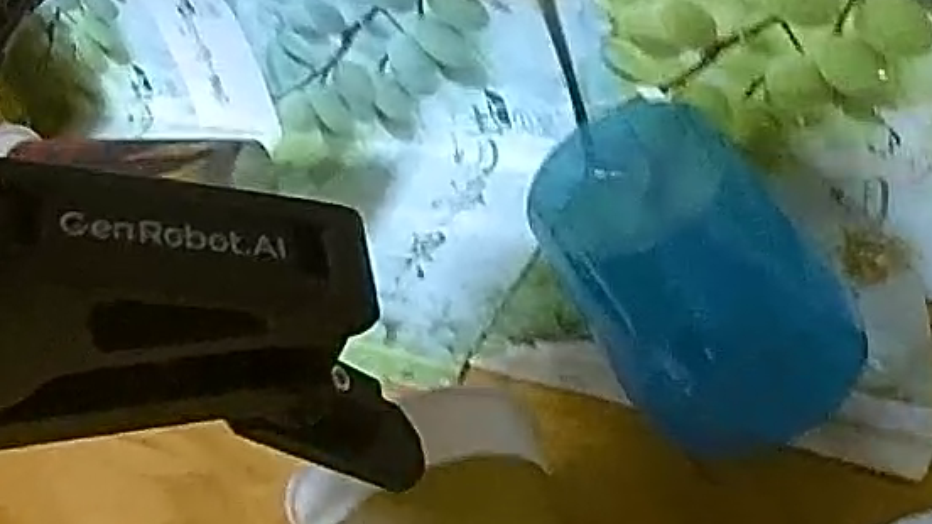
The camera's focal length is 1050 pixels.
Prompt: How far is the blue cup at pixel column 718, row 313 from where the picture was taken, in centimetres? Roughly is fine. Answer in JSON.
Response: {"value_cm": 28}

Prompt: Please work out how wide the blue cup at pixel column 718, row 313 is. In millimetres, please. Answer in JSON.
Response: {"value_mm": 63}

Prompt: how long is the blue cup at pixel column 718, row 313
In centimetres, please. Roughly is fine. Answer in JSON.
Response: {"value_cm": 11}

